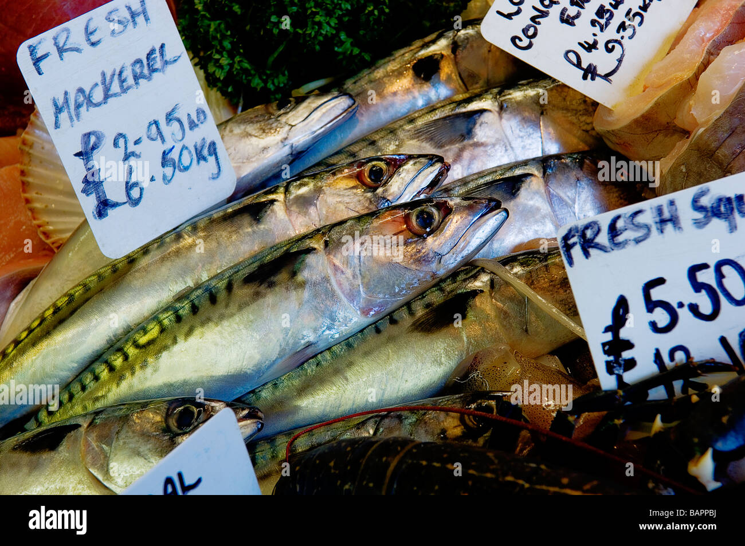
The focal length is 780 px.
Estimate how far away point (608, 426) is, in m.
0.302
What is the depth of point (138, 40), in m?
0.388
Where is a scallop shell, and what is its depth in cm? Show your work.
Position in the image: (47, 185)
Edges: (34, 111), (59, 248)
Span in the image = √((59 - 34)² + (248 - 111)²) = 139 px
Real span ≈ 8.0 cm
Distance from the camera = focal length × real span / span in the image = 780 × 8.0 / 139 = 44.9 cm
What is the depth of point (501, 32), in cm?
41.6
